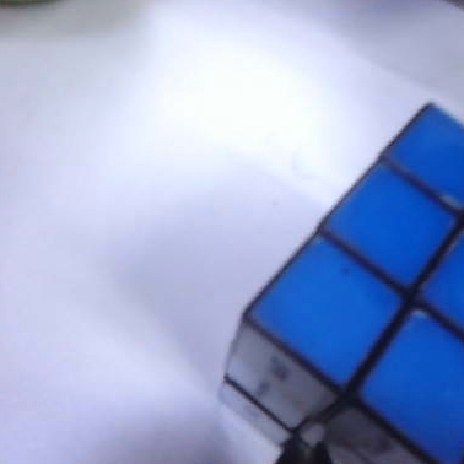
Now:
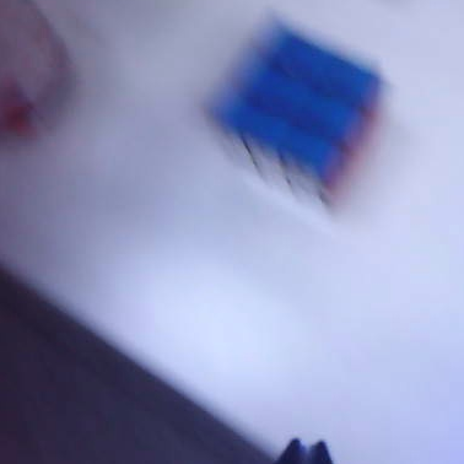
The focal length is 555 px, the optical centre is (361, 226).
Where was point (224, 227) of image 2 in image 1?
out of view
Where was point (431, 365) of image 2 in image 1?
out of view
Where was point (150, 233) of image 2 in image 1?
out of view
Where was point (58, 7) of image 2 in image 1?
out of view
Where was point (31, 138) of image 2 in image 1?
out of view
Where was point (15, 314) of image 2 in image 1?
out of view
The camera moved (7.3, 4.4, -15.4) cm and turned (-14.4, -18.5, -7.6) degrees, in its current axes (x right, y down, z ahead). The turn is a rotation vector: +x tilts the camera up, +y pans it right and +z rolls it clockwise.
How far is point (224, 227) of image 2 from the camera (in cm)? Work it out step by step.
In image 1: out of view, so can't triangulate
Estimated depth ≈ 28.0 cm
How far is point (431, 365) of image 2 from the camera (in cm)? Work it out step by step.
In image 1: out of view, so can't triangulate
Estimated depth ≈ 27.0 cm
